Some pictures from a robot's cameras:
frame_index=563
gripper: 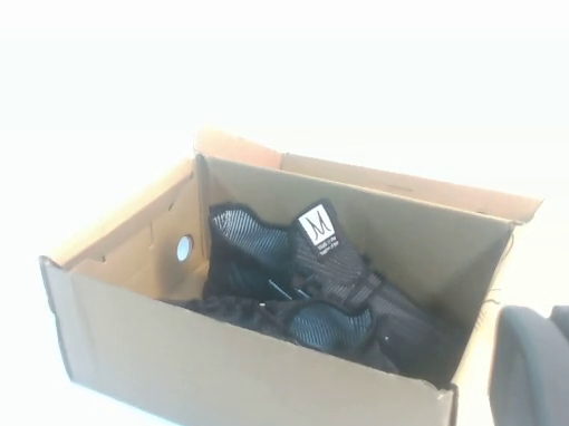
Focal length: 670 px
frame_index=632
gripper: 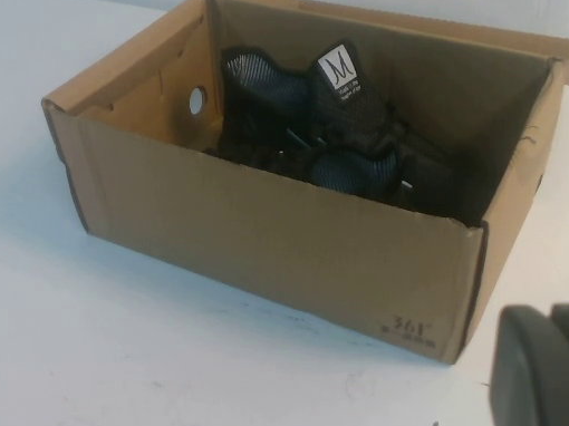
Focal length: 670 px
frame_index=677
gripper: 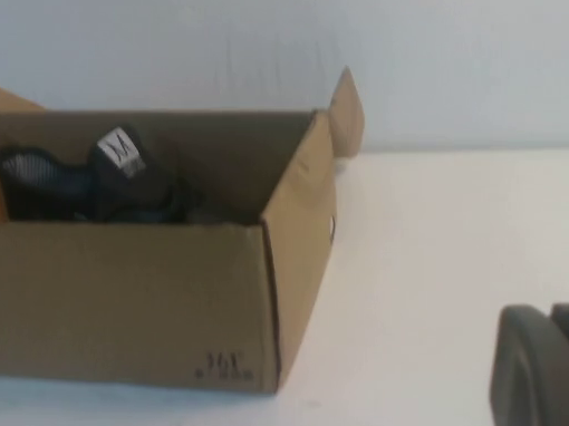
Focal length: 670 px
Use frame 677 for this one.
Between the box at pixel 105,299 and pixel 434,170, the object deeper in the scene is pixel 434,170.
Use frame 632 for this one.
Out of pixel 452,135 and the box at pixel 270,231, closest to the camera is the box at pixel 270,231.
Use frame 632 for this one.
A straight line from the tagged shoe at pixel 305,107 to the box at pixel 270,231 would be 14.6 cm long.
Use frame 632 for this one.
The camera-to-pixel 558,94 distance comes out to 50.9 cm.
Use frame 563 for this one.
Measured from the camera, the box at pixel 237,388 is 46.8 cm away.
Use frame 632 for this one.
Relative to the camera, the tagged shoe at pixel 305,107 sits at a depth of 54.9 cm.
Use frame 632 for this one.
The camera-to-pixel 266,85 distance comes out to 56.2 cm.
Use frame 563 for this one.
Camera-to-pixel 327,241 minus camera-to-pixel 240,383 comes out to 10.3 cm.
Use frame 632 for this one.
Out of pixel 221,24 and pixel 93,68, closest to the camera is pixel 93,68.
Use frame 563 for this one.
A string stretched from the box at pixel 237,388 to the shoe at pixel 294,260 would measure 13.4 cm.
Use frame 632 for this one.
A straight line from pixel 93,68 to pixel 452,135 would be 30.0 cm long.
